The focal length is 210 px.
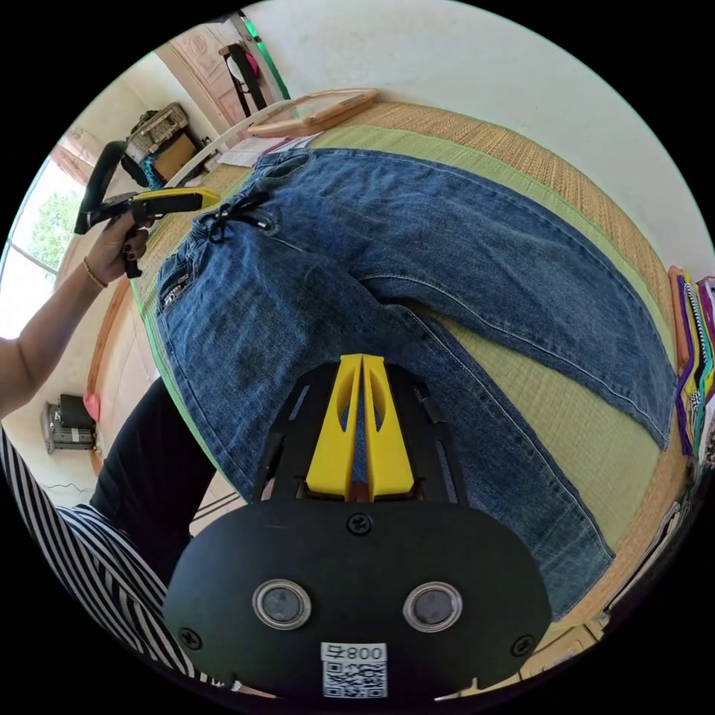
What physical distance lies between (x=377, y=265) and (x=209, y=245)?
347mm

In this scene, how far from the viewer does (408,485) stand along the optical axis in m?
0.060

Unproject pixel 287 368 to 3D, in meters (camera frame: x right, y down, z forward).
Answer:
(-0.087, 0.004, 0.240)

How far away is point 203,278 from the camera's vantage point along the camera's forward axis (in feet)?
0.997

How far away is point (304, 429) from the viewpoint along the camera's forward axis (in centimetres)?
7.6

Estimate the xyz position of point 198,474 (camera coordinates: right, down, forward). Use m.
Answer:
(-0.359, 0.244, 0.339)

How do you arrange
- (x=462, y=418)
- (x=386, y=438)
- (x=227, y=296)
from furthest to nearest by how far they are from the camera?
(x=227, y=296)
(x=462, y=418)
(x=386, y=438)

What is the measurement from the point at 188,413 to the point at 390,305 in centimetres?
34.1

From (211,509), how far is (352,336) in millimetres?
1002

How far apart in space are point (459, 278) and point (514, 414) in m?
0.177

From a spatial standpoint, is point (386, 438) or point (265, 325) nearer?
point (386, 438)

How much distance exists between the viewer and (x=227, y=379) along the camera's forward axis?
25.3cm

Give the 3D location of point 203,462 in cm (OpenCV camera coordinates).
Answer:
(-34.8, 21.7, 35.3)

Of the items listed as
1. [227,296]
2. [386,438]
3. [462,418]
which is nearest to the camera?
[386,438]

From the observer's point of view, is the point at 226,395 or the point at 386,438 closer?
the point at 386,438

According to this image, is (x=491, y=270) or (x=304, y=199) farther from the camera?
(x=304, y=199)

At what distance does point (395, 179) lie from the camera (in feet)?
0.907

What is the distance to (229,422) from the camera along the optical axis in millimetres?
243

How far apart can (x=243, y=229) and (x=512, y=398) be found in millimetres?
473

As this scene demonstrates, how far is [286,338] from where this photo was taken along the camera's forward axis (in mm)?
242

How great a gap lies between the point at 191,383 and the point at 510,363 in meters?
0.447

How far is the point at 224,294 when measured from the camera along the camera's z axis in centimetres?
27.3

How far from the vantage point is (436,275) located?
9.35 inches
